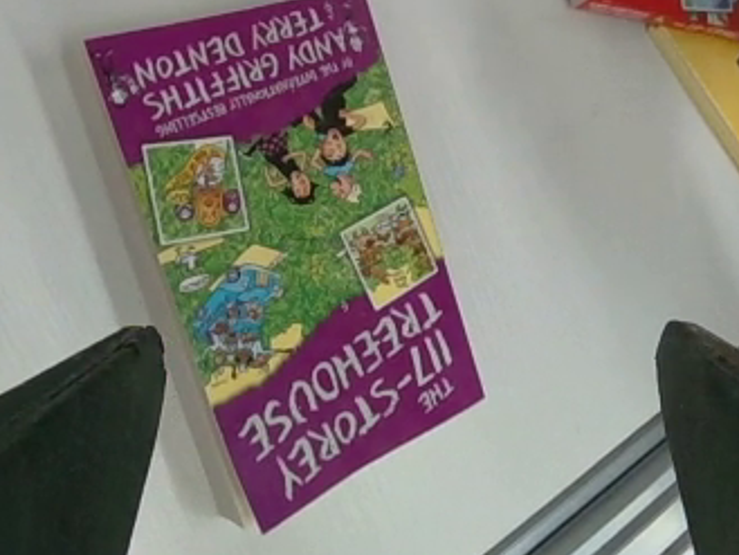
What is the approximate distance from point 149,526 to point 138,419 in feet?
0.781

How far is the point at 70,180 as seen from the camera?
344 mm

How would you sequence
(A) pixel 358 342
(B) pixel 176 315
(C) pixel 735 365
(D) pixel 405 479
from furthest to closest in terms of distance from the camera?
(D) pixel 405 479
(A) pixel 358 342
(B) pixel 176 315
(C) pixel 735 365

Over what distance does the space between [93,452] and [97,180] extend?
24.8 cm

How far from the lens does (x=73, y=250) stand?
0.344m

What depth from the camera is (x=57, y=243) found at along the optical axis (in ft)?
1.120

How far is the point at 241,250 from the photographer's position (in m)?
0.348

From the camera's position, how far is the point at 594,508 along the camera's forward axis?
18.77 inches

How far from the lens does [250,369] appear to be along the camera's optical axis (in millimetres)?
347

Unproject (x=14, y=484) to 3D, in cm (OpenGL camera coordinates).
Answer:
(-3.8, -2.2, -9.7)

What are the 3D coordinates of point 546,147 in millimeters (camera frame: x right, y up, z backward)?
(95, 70, -462)

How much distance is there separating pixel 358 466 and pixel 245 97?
0.160 metres

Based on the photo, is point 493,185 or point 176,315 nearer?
point 176,315

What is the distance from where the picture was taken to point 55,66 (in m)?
0.341

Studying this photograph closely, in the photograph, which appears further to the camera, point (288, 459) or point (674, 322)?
point (288, 459)

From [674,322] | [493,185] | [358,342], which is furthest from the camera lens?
[493,185]

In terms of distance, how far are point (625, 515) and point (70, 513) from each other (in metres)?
0.427

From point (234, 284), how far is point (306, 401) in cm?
5.7

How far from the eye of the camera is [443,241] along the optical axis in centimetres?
42.9

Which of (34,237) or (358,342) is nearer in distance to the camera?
(34,237)

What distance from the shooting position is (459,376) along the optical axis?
40.5cm

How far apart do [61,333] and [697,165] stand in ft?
1.229

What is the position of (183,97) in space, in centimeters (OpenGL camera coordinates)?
(-7.2, 6.9, -33.7)
